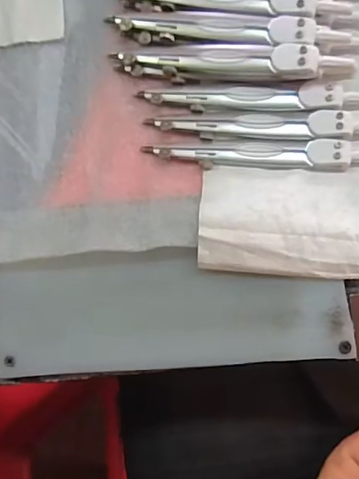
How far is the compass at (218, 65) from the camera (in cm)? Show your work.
Edge pixels: (114, 67), (354, 61)
Physical size ≈ 12.7 cm
Size in pixels = sqrt((354 - 114)^2 + (67 - 61)^2) = 240 px
Focal length ≈ 470 px
Depth = focal length * physical size / size in pixels = 470 * 12.7 / 240 = 24.9 cm
